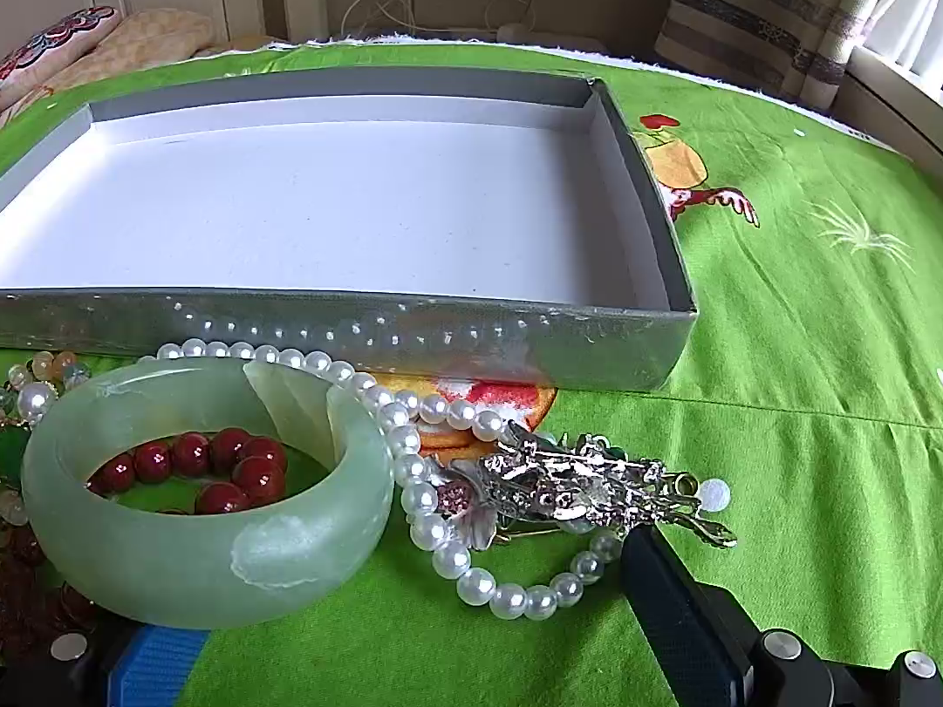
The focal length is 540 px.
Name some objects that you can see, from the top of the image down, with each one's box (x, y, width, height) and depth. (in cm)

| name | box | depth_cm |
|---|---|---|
| white pearl necklace | [140, 338, 483, 284] | 12.4 |
| green jade bangle | [22, 359, 371, 270] | 7.5 |
| silver hair clip | [439, 422, 298, 126] | 11.5 |
| red bead bracelet | [88, 427, 199, 87] | 11.8 |

